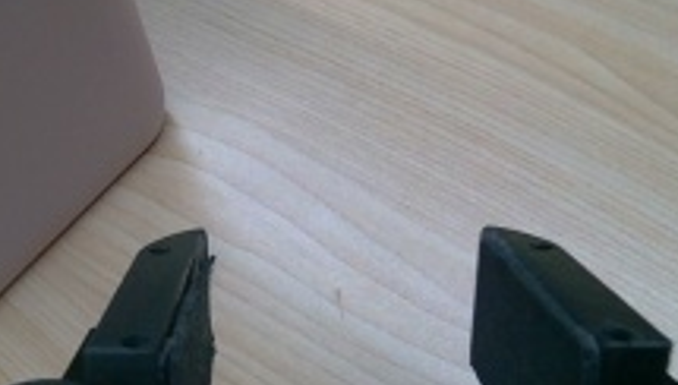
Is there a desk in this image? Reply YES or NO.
YES.
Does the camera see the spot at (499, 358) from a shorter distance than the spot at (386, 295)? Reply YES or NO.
YES.
